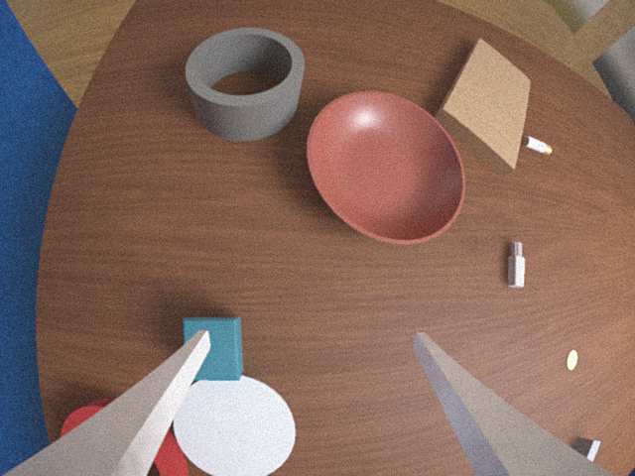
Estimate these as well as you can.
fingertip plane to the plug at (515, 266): 4.8 in
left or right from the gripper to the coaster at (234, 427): left
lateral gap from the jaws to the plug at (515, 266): right by 7.8 in
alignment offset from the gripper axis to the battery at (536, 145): right by 11.3 in / up by 4.9 in
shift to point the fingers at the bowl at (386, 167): right by 2.5 in / up by 3.0 in
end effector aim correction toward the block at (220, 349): left by 2.2 in / down by 1.2 in
